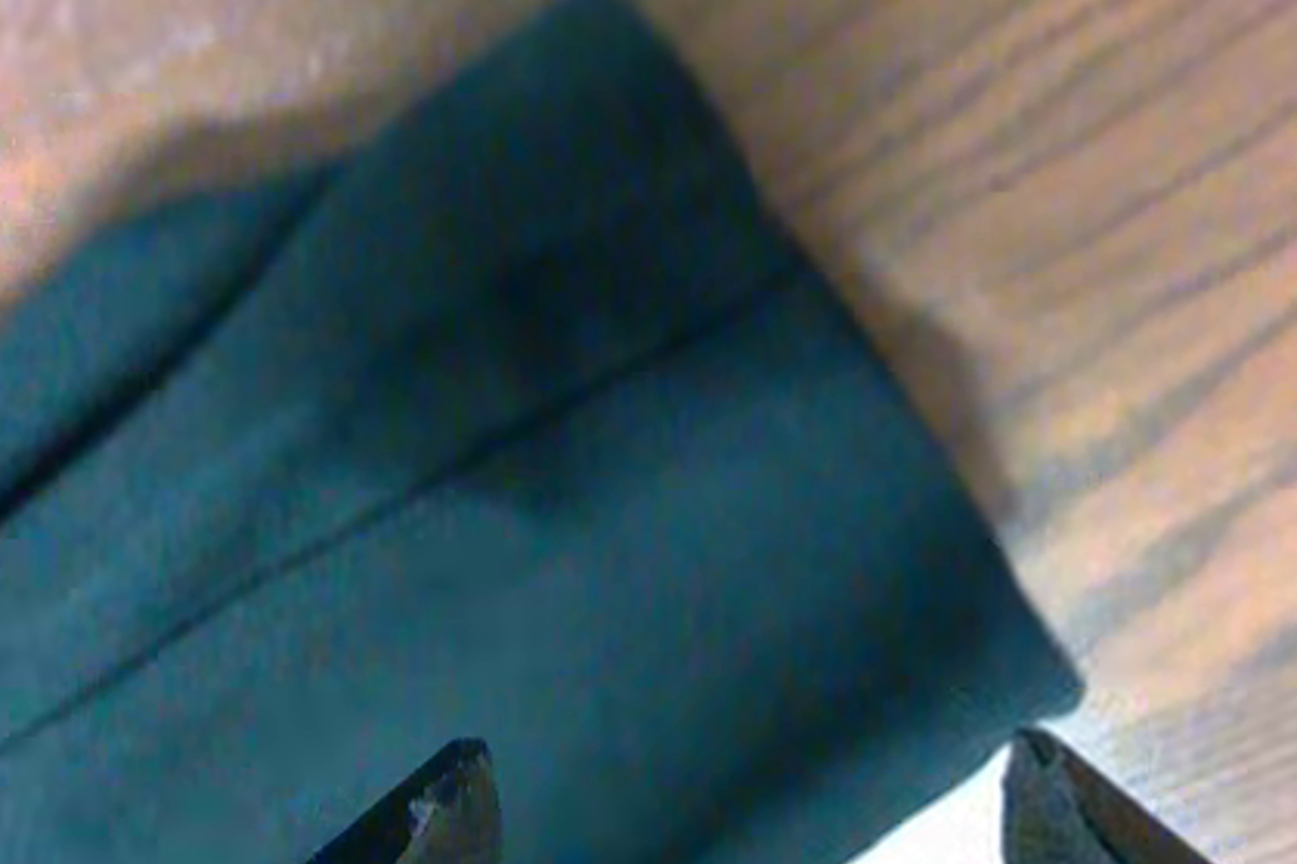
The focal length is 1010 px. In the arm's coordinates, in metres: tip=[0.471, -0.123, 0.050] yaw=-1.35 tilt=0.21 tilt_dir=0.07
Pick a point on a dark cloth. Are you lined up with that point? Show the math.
Dark cloth: pixel (431, 456)
Going straight down, the gripper lands at: (732, 599)
Offset right in the image ~ -0.042 m
Offset up in the image ~ 0.022 m
Image right, in the arm's axes = (cos(yaw), sin(yaw)) = (cos(-1.35), sin(-1.35)) = (0.219, -0.976)
Image up, in the arm's axes = (-sin(yaw), cos(yaw)) = (0.976, 0.219)
Move = offset right * image right + offset up * image up = -0.042 * (0.219, -0.976) + 0.022 * (0.976, 0.219) = (0.012, 0.046) m
Goal = tip + move = (0.471, -0.123) + (0.012, 0.046) = (0.483, -0.077) m
Length of the move = sqrt(0.012**2 + 0.046**2) = 0.048 m
Lined up (within 0.02 m)? 0.048 >= 0.02, so no
